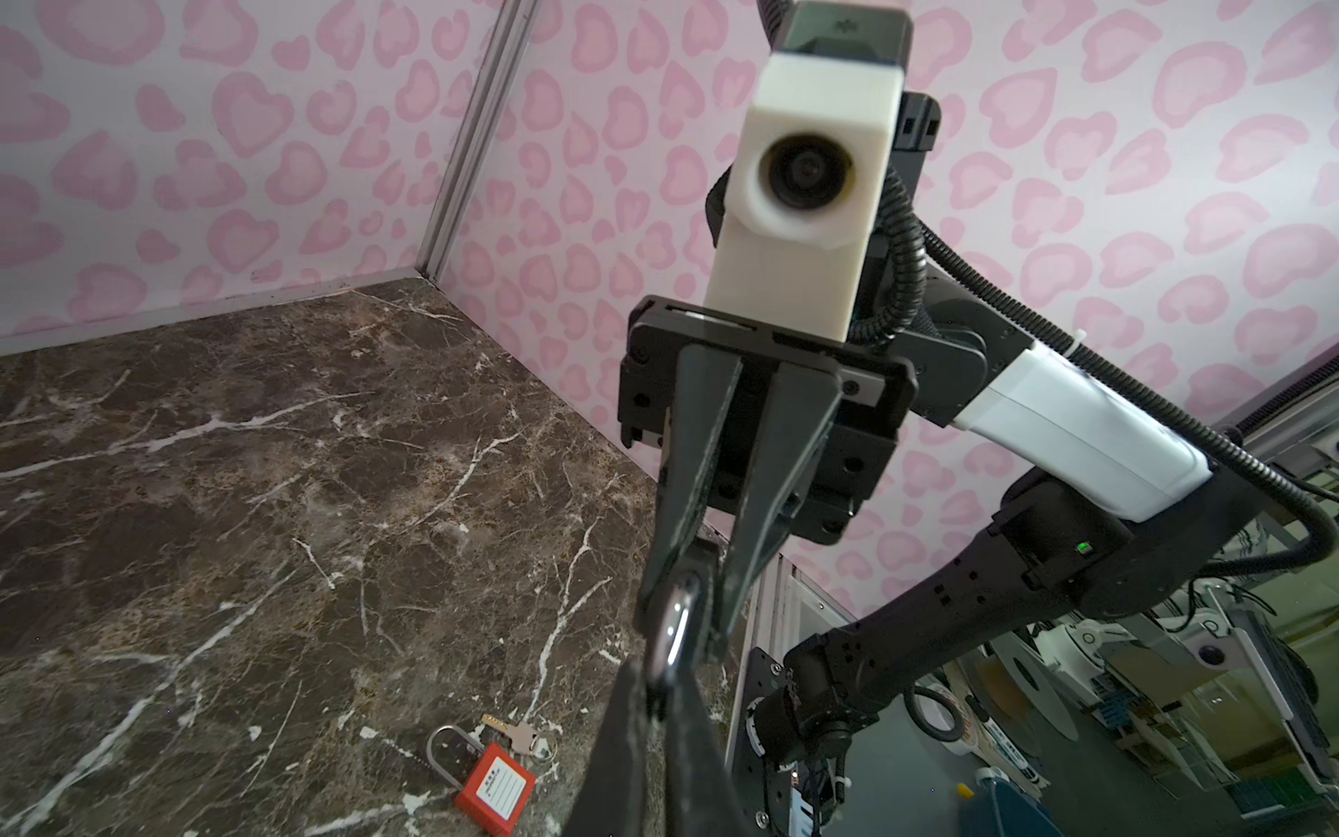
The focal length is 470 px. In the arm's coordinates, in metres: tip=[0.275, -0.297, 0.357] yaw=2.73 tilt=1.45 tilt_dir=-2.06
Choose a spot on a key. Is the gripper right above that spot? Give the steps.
Key: at (518, 736)
Spot straight below the gripper: below the picture
Offset right in the picture ≈ 0.094 m
Offset up in the picture ≈ 0.138 m
Picture right, in the arm's axes = (cos(yaw), sin(yaw)) = (cos(2.73), sin(2.73)) = (-0.916, 0.400)
Picture up, in the arm's axes = (-sin(yaw), cos(yaw)) = (-0.400, -0.916)
Move = offset right × picture right + offset up × picture up = 0.094 × (-0.916, 0.400) + 0.138 × (-0.400, -0.916) = (-0.141, -0.089) m
Goal = tip + move = (0.275, -0.297) + (-0.141, -0.089) = (0.134, -0.386) m
Length of the move = √((-0.141)² + (-0.089)²) = 0.167 m
Lined up (within 0.02 m)? 0.167 ≥ 0.02, so no
